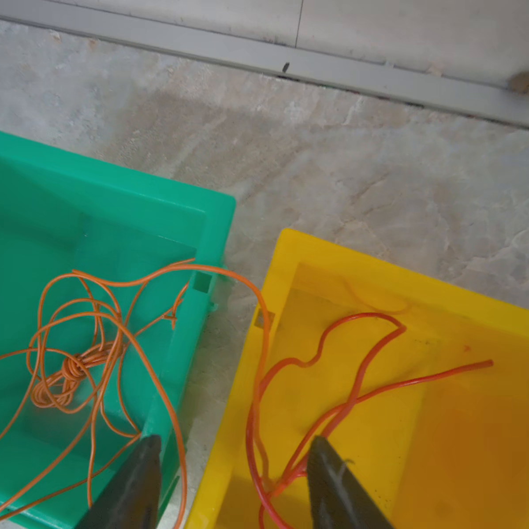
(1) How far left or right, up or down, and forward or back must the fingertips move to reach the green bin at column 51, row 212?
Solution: 10.8cm to the left, then 4.3cm up, then 11.1cm forward
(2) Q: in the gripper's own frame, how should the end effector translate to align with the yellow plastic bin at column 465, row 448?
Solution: 10.6cm to the right, then 3.5cm down
